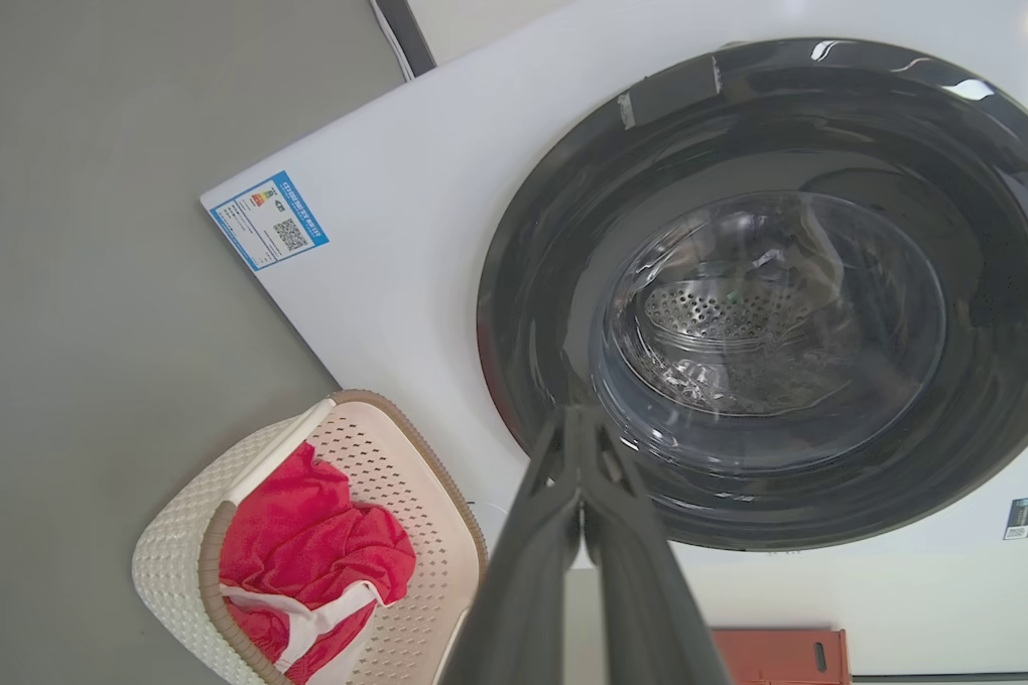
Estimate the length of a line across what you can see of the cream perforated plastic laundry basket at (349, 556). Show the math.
Real span: about 24.7 cm
Edge pixels: (227, 679), (441, 465)
Apparent span = sqrt((441 - 227)^2 + (679 - 465)^2) = 303 px
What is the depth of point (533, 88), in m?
0.344
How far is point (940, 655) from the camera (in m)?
1.248
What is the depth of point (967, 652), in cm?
121.6
